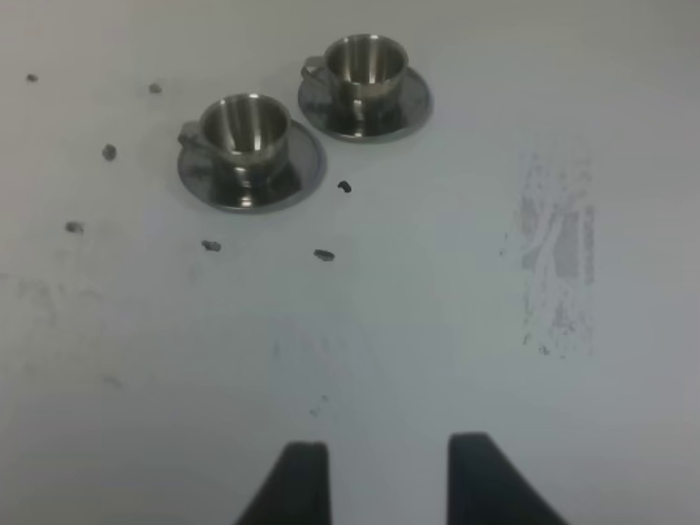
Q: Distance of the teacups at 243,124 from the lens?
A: 52.1 cm.
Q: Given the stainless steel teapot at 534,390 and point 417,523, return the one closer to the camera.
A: No stainless steel teapot in this image.
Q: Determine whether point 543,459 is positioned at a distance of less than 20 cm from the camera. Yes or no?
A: No.
